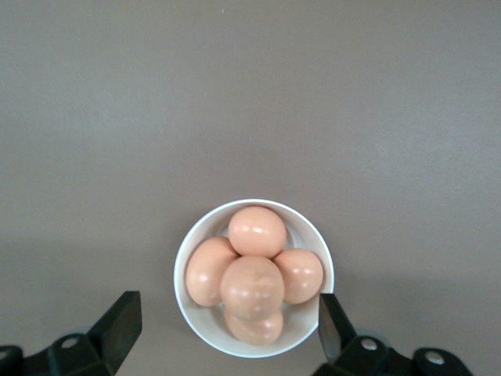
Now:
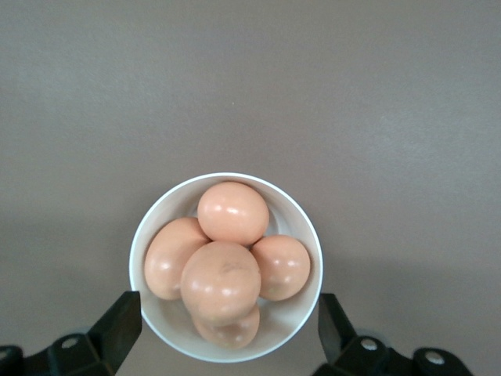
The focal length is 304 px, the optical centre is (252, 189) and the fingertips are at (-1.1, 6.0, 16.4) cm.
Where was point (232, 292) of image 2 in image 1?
[264, 296]
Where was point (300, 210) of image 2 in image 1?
[312, 226]
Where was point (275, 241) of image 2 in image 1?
[292, 254]
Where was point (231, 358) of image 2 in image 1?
[261, 353]
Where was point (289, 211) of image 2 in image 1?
[302, 228]
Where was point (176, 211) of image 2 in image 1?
[207, 233]
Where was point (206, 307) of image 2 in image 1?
[244, 308]
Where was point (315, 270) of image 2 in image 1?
[327, 277]
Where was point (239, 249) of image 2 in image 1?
[265, 261]
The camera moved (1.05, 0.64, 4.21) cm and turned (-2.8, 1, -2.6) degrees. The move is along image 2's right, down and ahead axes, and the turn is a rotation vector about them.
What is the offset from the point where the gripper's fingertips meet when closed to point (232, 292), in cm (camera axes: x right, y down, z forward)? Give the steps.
Same point in image 1: (264, 296)
Lens distortion: small
With the camera's turn undone = (264, 296) rotated by (2.8, -1, 2.6) degrees = (254, 280)
Parallax in x = 254 - 232 = 22 px
Pixels from centre = 254 - 252 = 2 px
Depth = (focal length * move right - pixels from centre * move ahead) / parallax = (304 * 1.05 - 2 * 4.21) / 22 = (319.2 - 8.42) / 22 = 310.78 / 22 = 14.1 cm
Right of the camera = (x - centre x) * depth / focal length = (232 - 252) * 14.1 / 304 = -0.9 cm
Down from the camera = (y - centre y) * depth / focal length = (292 - 189) * 14.1 / 304 = 4.8 cm
Offset = (right, down, depth) - fingertips = (-0.9, 4.8, 14.1) - (-1.1, 6.0, 16.4) = (0.2, -1.2, -2.3) cm
Would closing now pinch that exact spot? maybe
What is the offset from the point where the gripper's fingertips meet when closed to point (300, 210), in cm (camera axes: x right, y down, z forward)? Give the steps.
Same point in image 1: (312, 226)
Lens distortion: small
With the camera's turn undone = (312, 226) rotated by (2.8, -1, 2.6) degrees = (305, 213)
Parallax in x = 305 - 300 = 5 px, too small to triangulate
Depth by eye: about 18.2 cm
Right of the camera = (x - centre x) * depth / focal length = (300 - 252) * 18.2 / 304 = 2.9 cm
Down from the camera = (y - centre y) * depth / focal length = (210 - 189) * 18.2 / 304 = 1.3 cm
Offset = (right, down, depth) - fingertips = (2.9, 1.3, 18.2) - (-1.1, 6.0, 16.4) = (4.0, -4.7, 1.8) cm
Would closing now pinch that exact spot? no
